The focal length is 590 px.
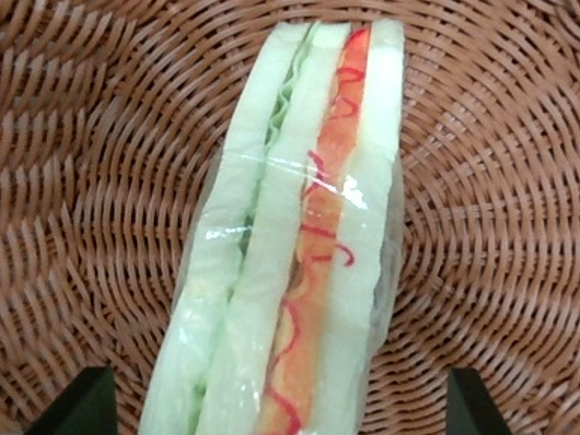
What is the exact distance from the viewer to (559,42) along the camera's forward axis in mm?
203

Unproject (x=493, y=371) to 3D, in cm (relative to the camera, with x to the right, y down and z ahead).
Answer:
(8.4, 6.3, 23.7)

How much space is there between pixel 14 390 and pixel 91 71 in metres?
0.122

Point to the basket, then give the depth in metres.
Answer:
[567, 50], 0.204 metres

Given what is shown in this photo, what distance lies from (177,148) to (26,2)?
0.071m

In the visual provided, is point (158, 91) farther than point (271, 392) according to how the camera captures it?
Yes

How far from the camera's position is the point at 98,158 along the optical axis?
0.236m

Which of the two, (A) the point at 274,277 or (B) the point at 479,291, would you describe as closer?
(A) the point at 274,277

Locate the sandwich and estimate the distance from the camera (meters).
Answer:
[288, 306], 0.141 meters

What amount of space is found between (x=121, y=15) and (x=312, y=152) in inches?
4.00

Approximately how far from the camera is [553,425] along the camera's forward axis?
23.0 cm

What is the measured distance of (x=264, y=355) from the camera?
136 millimetres

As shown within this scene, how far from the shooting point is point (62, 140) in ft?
0.757

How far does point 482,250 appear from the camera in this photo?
0.737 ft

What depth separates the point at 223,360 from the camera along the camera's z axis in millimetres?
135

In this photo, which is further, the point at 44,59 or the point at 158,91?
the point at 158,91

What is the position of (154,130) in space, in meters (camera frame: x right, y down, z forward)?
(-0.052, -0.034, 0.229)

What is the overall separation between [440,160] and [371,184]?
7.1 centimetres

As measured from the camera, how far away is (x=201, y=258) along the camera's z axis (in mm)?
150
